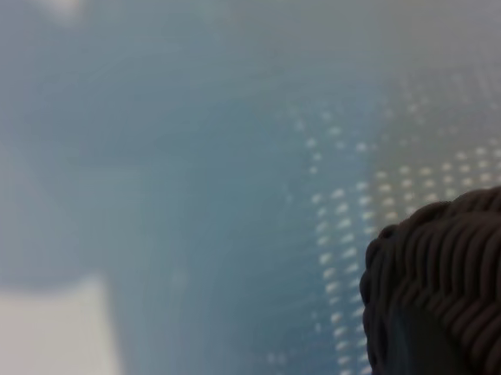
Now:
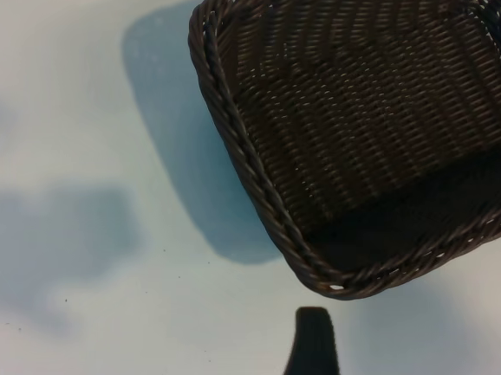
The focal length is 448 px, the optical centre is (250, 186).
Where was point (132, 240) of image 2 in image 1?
out of view
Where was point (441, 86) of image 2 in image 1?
out of view
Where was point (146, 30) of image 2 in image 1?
out of view
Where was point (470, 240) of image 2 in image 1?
out of view
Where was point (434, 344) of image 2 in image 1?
out of view
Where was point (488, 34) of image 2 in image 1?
out of view
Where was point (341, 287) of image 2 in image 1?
out of view
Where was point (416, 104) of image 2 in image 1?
out of view
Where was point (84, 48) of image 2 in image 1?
out of view
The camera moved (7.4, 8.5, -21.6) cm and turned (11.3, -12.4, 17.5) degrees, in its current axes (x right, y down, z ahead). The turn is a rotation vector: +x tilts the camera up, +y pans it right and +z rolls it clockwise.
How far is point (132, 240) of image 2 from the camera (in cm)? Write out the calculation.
Match in image 1: out of view, so can't triangulate
Depth by eye ≈ 32.6 cm
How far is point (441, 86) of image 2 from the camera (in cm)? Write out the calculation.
Match in image 1: out of view, so can't triangulate
Depth by eye ≈ 39.4 cm
